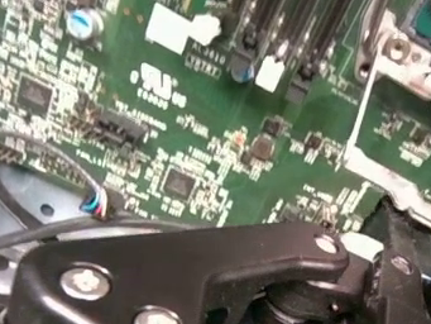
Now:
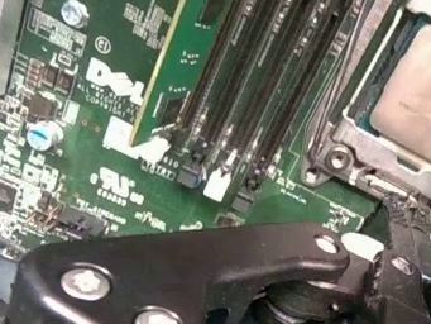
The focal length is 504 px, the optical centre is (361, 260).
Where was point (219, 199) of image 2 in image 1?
[271, 89]
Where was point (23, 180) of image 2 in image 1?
[59, 79]
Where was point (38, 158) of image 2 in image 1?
[76, 54]
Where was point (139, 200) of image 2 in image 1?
[181, 102]
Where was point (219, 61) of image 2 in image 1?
out of view
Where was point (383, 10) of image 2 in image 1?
out of view
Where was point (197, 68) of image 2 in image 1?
out of view
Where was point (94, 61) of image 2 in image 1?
out of view
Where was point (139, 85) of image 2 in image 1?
out of view
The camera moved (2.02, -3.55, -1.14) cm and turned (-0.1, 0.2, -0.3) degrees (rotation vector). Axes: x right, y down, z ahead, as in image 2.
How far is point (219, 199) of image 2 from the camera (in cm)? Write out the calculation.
In image 1: (271, 89)
Lens distortion: small
Corrected for the turn = (271, 89) rotated by (0.1, -0.2, 0.3) degrees = (270, 87)
Parallax in y = 87 - 199 = -112 px
Pixels from centre = 87 - 260 = -173 px
Depth = (focal length * move down - pixels from centre * move ahead) / parallax = (504 * (-3.55) - (-173) * (-1.14)) / (-112) = (-1789.2 - 197.22) / (-112) = -1986.42 / (-112) = 17.7 cm
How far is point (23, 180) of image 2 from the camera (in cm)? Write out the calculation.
In image 1: (59, 79)
Lens distortion: too large to triangulate
Estimated depth: about 19.0 cm
